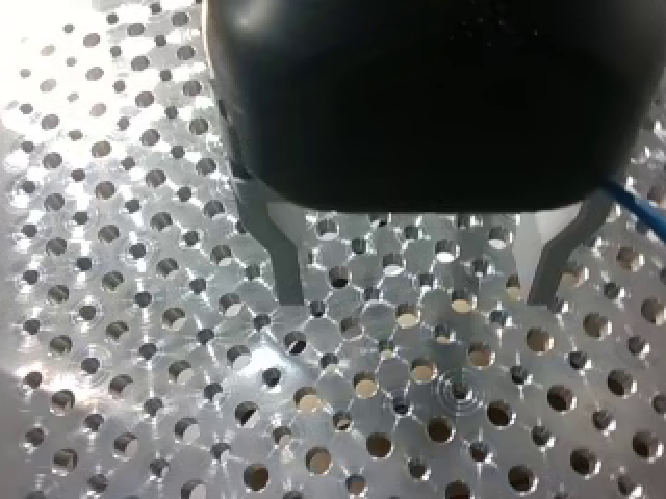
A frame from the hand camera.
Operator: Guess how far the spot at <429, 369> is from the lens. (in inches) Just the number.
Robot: 8.3
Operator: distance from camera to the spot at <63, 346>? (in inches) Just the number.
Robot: 9.0
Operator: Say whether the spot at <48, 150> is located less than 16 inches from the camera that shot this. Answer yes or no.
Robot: Yes
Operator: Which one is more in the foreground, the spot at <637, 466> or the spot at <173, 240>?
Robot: spot at <637, 466>
